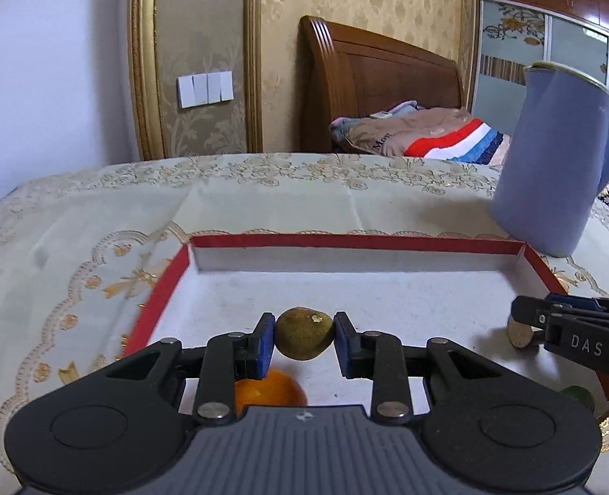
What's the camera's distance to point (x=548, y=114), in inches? Point (x=548, y=114) sits about 9.5 in away.
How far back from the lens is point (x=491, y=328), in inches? Roughly 8.0 in from the viewpoint.
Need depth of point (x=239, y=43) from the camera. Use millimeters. About 750 mm from the camera.
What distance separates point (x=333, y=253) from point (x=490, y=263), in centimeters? About 15.5 cm, straight-line.
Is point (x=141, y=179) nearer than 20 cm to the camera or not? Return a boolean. false
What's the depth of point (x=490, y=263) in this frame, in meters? The camera is 0.255 m from point (x=490, y=263).
